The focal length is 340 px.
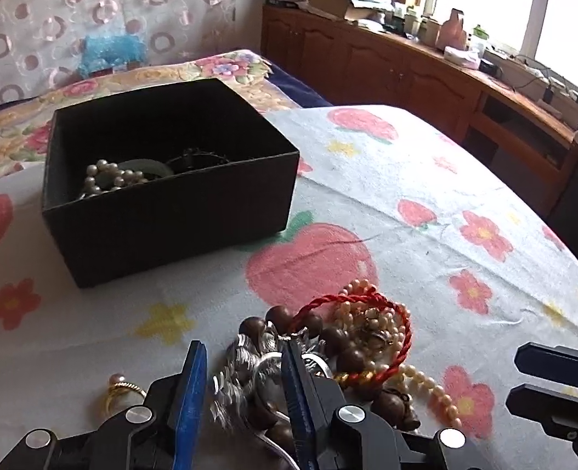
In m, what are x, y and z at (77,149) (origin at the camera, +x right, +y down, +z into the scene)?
(-0.151, -0.067, 0.205)

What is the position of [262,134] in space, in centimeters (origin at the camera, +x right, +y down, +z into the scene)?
(-1.4, -6.0, 19.6)

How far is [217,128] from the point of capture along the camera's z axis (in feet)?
0.804

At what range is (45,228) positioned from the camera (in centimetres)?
18.2

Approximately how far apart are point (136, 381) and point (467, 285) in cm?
20.5

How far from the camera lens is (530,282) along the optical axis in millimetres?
218

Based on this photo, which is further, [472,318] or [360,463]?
[472,318]

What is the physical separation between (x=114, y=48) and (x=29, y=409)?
1.994 m

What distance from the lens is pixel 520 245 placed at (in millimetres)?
250

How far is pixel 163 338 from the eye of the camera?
145 millimetres

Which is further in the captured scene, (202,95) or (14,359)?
(202,95)

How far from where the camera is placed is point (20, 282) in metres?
0.149

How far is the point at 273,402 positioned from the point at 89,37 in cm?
207.5

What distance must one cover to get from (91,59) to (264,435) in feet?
6.695

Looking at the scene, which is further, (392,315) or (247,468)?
(392,315)

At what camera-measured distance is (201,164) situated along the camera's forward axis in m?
0.232

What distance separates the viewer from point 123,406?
4.59 inches

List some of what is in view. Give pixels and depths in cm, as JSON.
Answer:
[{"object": "black box", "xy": [168, 179], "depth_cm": 14.0}]
